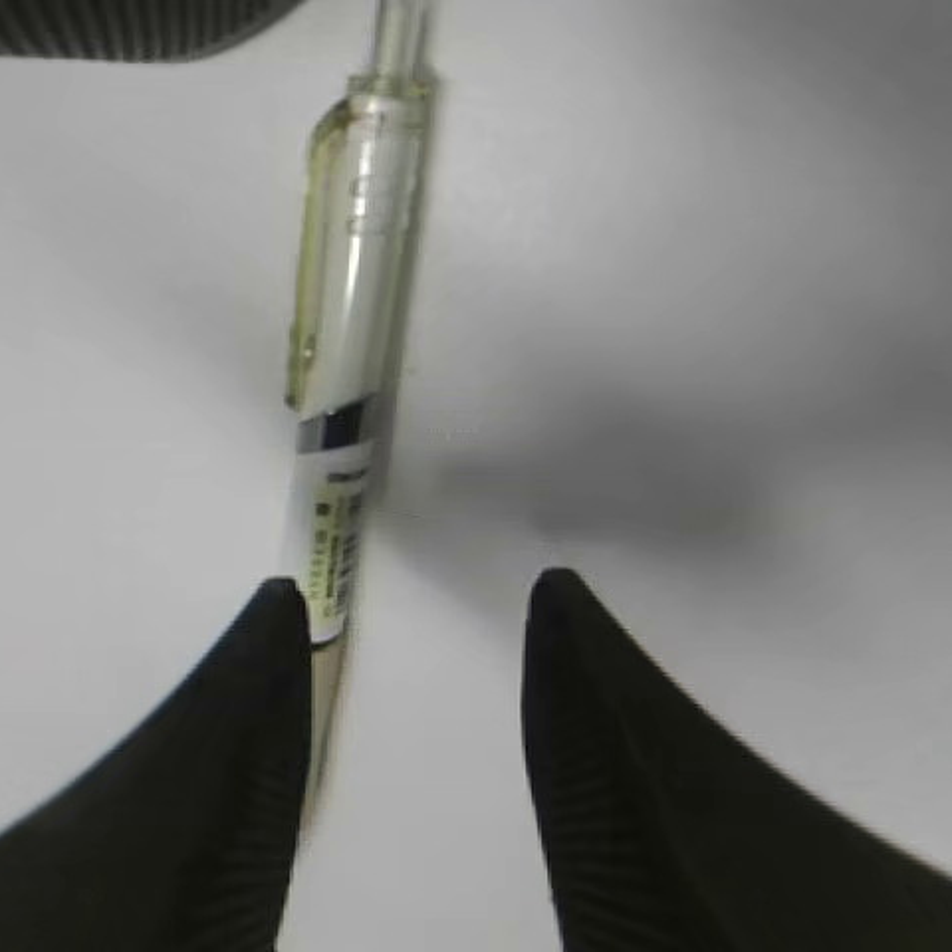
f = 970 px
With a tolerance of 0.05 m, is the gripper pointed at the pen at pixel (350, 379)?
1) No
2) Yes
2
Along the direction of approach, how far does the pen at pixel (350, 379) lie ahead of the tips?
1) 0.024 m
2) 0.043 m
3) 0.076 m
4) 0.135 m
1
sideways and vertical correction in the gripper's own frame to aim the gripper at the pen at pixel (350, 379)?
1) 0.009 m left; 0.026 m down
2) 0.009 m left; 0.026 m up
2
